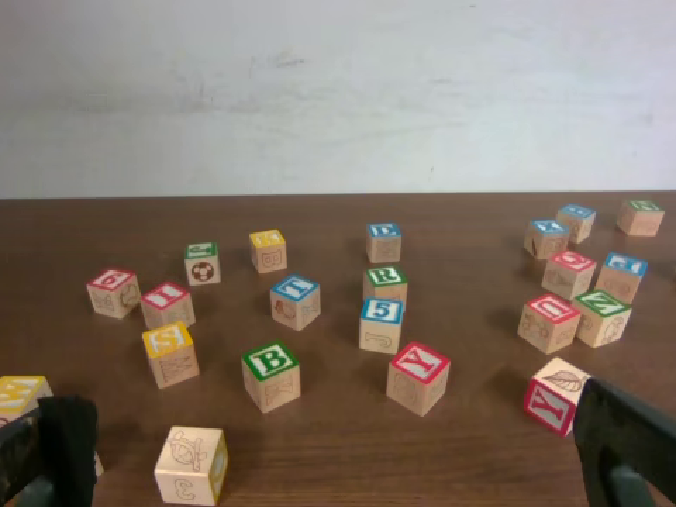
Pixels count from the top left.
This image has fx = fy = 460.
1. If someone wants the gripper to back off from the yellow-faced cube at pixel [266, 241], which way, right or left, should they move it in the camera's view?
right
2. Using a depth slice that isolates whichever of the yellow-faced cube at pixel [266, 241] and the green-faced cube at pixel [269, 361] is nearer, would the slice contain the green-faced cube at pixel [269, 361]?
yes
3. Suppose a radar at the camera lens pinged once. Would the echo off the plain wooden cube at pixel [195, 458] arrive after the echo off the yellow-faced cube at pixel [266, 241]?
no
